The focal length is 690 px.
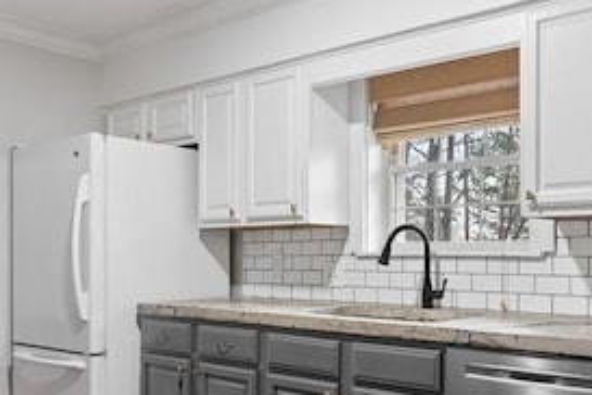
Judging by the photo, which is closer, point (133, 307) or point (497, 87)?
point (497, 87)

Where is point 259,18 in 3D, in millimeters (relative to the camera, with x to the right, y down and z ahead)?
(-152, -905, 3712)

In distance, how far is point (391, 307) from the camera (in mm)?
3236

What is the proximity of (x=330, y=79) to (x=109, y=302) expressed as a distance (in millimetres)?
1552

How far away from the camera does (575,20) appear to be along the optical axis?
2337mm

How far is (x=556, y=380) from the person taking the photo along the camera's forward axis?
194 cm

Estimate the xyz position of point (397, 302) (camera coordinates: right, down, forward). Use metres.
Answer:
(0.50, 0.51, 3.28)

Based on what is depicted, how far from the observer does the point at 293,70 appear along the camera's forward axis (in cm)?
351

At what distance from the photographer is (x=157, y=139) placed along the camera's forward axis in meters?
4.32

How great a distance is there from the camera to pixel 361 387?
2.55 meters

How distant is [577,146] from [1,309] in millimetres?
3279

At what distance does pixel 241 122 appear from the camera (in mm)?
3764

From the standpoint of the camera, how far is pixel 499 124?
2.96m

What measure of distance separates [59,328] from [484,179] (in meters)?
2.27

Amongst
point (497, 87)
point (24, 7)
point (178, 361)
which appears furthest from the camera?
point (24, 7)

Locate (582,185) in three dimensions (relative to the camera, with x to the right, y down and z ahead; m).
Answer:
(1.01, -0.05, 2.28)

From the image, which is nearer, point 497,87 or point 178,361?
point 497,87

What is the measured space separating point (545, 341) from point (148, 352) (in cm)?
227

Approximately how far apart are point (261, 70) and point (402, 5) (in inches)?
37.4

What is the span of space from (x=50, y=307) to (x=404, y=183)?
192 cm

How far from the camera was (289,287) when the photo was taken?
3858 millimetres

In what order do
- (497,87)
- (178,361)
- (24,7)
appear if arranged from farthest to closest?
(24,7)
(178,361)
(497,87)
